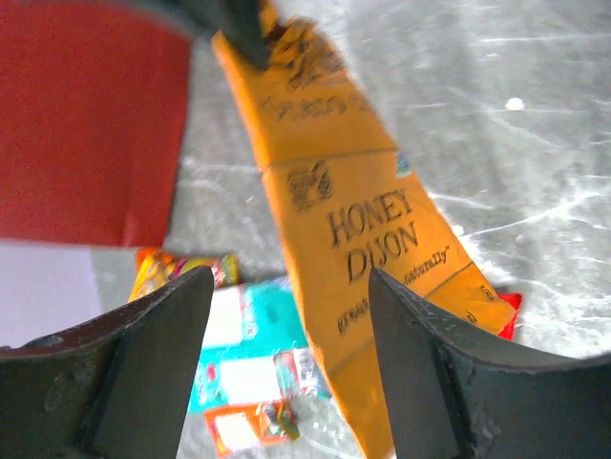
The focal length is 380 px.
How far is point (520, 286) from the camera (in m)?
0.296
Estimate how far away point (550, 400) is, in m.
0.045
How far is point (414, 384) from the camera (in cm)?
8.7
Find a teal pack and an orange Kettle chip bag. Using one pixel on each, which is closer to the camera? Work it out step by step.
Teal pack: at (255, 358), depth ≈ 38.5 cm
Orange Kettle chip bag: at (353, 210), depth ≈ 19.3 cm
Comparison: 19.3 < 38.5
Answer: orange Kettle chip bag
